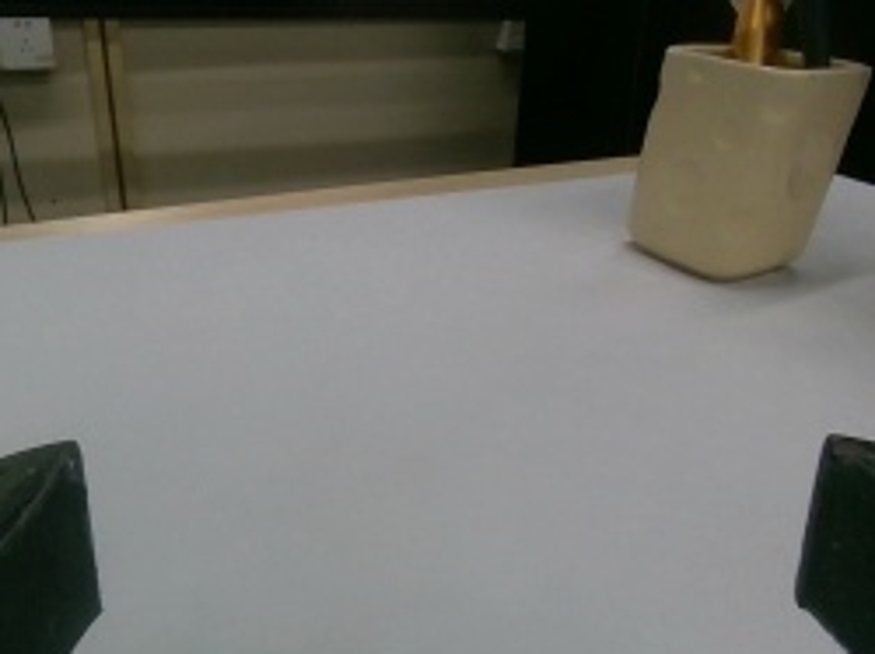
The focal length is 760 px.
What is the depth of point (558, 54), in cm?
132.6
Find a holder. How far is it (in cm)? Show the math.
Position in the image: (747, 162)
Opposite edges: (711, 279), (767, 66)
Span in pixels = √((767 - 711)² + (279 - 66)²) = 220 px
Actual span ≈ 10.5 cm
Depth = focal length · actual span / span in pixels = 760 · 10.5 / 220 = 36.3 cm
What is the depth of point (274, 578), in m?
0.21
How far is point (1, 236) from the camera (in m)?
0.47
